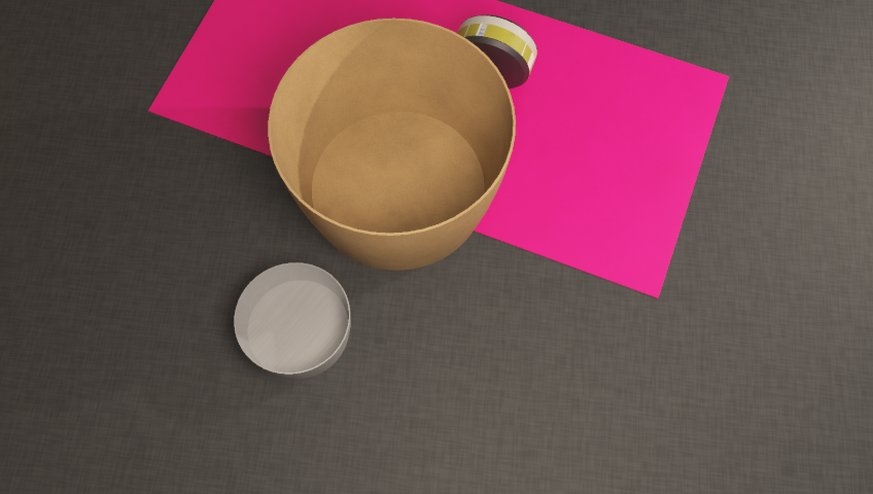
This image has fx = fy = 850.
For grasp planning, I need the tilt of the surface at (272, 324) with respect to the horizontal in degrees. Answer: 0
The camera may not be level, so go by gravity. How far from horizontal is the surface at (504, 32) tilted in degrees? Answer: 12
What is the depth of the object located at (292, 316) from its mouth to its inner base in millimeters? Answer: 36
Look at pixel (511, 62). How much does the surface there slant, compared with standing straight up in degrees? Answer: 1
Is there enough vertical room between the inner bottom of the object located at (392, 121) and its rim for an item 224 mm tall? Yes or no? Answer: no
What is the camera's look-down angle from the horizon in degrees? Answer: 69
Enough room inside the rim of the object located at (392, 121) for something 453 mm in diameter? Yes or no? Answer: no
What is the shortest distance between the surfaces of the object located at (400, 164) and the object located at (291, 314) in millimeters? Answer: 26
